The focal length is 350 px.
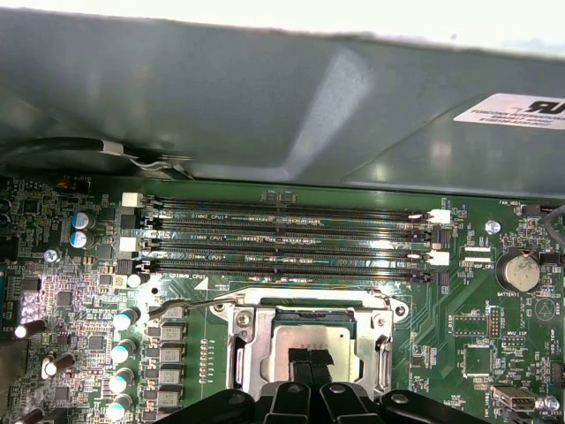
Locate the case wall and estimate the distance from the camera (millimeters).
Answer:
(265,106), 88 millimeters

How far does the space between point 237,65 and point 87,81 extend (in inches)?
1.49

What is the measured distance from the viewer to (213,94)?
83 mm

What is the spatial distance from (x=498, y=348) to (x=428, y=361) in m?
0.04

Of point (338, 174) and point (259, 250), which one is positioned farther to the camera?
point (259, 250)

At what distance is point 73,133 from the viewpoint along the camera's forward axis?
120mm

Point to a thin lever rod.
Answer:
(181, 306)

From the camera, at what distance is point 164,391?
165 millimetres

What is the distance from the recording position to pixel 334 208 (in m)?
0.18

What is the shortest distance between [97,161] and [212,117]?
0.08 m

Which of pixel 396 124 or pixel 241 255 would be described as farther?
pixel 241 255

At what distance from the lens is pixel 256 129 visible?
0.11m

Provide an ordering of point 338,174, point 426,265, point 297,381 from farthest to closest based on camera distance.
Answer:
point 426,265 → point 338,174 → point 297,381

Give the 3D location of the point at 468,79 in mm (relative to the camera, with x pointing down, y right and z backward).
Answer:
(-25, 34, -64)

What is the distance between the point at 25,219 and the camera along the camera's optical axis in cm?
16.9

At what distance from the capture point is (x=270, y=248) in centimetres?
17.8

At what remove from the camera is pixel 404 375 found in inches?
7.18

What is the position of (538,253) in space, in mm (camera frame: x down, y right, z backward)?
(20, 144, -194)

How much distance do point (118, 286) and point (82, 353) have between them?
0.04 meters
